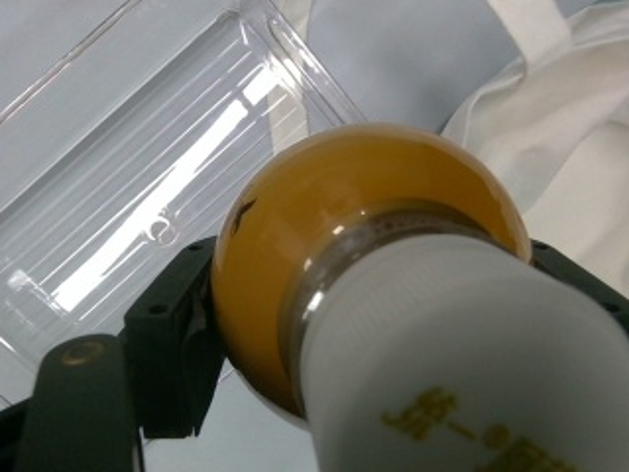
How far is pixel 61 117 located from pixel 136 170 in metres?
0.05

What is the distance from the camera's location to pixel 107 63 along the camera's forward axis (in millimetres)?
258

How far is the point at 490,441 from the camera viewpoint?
0.05m

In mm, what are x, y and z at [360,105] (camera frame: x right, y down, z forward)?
(30, -85, 277)

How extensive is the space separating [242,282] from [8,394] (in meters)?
0.30

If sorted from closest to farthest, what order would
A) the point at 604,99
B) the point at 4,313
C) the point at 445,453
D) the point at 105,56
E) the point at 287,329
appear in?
the point at 445,453 < the point at 287,329 < the point at 604,99 < the point at 105,56 < the point at 4,313

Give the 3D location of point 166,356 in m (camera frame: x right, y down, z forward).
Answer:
(-0.026, 0.021, 0.074)

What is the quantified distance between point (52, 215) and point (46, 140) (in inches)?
1.82

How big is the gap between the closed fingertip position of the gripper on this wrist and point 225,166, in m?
0.18

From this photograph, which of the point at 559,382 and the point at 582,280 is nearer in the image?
the point at 559,382

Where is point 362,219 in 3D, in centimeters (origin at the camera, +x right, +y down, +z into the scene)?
(0.8, -0.3, 7.2)

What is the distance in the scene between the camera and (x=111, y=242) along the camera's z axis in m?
0.28

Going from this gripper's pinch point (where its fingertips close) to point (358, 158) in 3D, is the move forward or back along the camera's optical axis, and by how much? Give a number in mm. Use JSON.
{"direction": "back", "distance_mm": 35}

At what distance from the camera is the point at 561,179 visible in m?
0.29

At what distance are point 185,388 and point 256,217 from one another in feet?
0.11

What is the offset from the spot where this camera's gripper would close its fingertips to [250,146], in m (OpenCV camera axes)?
(-0.053, -0.064, 0.161)

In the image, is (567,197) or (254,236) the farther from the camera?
(567,197)

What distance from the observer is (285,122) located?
0.27m

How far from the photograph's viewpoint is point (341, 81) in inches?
10.75

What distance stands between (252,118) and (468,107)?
0.436 feet

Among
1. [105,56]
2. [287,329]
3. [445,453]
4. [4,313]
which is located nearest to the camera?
[445,453]

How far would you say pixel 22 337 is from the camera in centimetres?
28.2

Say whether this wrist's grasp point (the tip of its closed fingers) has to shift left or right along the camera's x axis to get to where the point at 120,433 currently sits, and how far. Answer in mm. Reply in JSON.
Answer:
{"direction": "left", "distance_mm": 37}

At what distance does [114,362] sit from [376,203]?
0.05 m

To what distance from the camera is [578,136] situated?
0.704 ft

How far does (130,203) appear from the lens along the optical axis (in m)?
0.27

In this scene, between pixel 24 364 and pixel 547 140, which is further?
pixel 24 364
